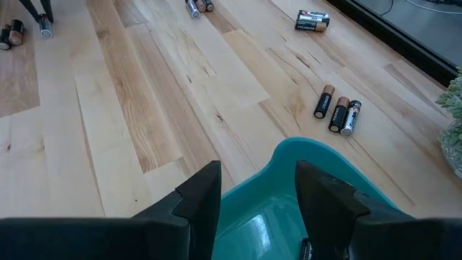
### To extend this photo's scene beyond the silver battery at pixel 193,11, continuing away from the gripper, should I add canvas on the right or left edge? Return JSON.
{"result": "left"}

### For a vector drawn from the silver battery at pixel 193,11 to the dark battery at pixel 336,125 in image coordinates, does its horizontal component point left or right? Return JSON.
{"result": "right"}

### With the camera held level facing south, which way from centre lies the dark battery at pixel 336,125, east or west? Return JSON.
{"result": "west"}

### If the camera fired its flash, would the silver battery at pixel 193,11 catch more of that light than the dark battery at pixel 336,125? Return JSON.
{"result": "no"}

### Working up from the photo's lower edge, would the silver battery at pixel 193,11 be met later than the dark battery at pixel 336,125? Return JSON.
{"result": "yes"}

